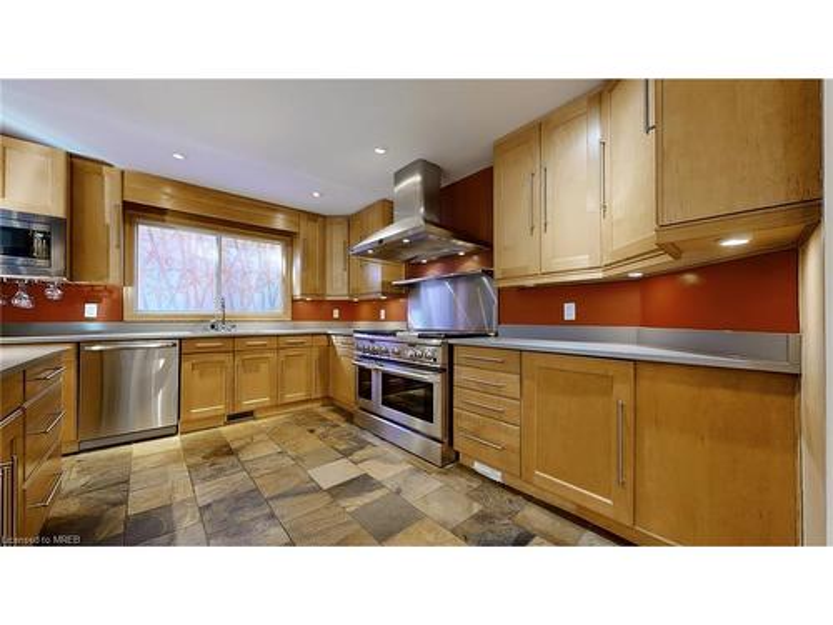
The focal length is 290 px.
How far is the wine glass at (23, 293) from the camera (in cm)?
219.9
